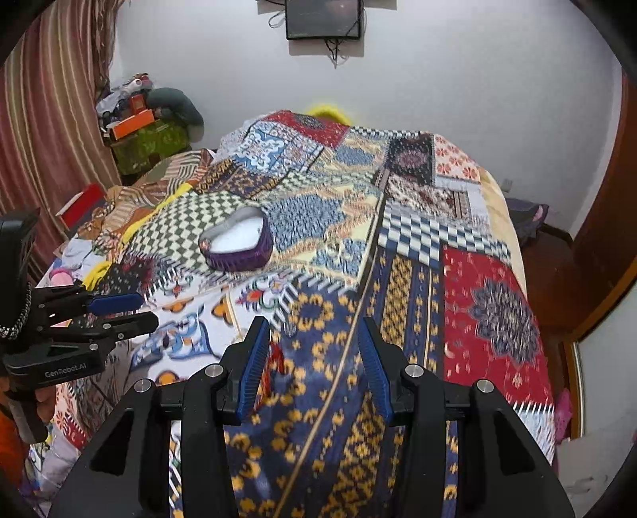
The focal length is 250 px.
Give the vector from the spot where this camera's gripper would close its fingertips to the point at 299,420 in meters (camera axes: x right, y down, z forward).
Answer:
(-0.009, 0.067, 0.010)

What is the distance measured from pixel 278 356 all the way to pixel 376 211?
226 mm

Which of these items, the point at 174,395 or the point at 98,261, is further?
the point at 98,261

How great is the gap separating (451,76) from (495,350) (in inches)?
55.35

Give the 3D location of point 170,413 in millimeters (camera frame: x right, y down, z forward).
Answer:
(-47, 50, 61)

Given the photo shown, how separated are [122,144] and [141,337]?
5.432ft

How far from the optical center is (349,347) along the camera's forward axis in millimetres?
188

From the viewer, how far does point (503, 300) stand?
0.225 meters

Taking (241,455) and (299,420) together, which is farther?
(299,420)

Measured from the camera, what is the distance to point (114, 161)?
1.262 meters

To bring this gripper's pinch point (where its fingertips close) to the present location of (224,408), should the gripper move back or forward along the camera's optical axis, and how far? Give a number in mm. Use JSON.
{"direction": "back", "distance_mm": 66}

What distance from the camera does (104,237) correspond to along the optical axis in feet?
2.063

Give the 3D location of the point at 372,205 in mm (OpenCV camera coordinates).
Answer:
(88, -82, 337)

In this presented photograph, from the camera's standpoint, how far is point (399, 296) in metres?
0.242

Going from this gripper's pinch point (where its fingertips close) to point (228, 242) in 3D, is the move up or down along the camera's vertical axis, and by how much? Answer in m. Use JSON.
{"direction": "up", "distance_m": 0.064}

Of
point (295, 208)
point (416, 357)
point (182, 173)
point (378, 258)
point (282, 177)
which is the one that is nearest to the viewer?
point (416, 357)

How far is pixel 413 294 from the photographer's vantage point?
24.4 centimetres

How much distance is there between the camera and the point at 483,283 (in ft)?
0.807

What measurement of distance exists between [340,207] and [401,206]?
106 millimetres

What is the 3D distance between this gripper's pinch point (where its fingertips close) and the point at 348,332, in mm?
79

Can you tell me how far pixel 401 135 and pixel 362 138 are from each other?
0.130 m

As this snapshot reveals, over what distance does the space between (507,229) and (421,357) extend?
44.4cm

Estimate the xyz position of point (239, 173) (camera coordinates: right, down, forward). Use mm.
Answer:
(-167, -212, 539)

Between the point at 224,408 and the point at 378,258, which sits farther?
the point at 378,258

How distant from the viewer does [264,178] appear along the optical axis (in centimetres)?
53.3

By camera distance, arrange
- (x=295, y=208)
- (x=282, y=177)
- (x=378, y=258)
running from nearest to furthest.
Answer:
(x=378, y=258), (x=295, y=208), (x=282, y=177)

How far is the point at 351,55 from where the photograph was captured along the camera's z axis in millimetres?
961
